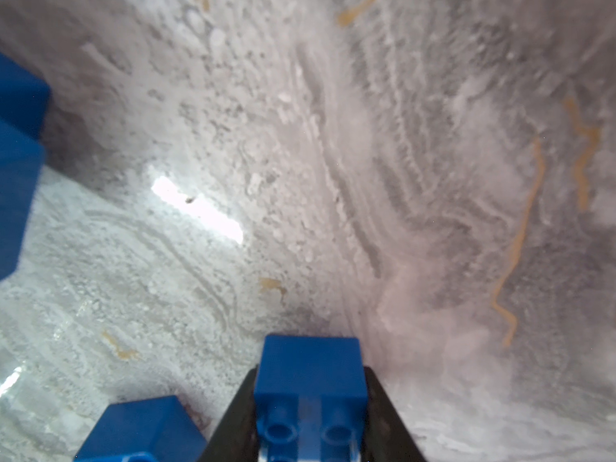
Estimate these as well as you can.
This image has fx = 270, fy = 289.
Q: What is the distance between the camera and pixel column 464, row 247, in cm? Answer in JSON.
A: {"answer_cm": 7.7}
Q: If I'm looking through this camera, how far away is pixel column 359, row 318, in cm? Answer in JSON.
A: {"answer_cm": 8.9}
Q: Tell me the distance from the viewpoint to pixel column 295, row 24. Use cm. Answer in JSON.
A: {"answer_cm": 5.6}
Q: Where along the depth axis is pixel column 491, row 268, counting from the camera, in cm? Answer in JSON.
A: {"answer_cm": 8.0}
Q: what is distance of pixel column 498, row 212 to the camera
Use cm. Answer in JSON.
A: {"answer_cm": 7.2}
Q: Pixel column 456, row 339 is how far from the camera, in cm? Answer in JSON.
A: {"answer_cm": 9.2}
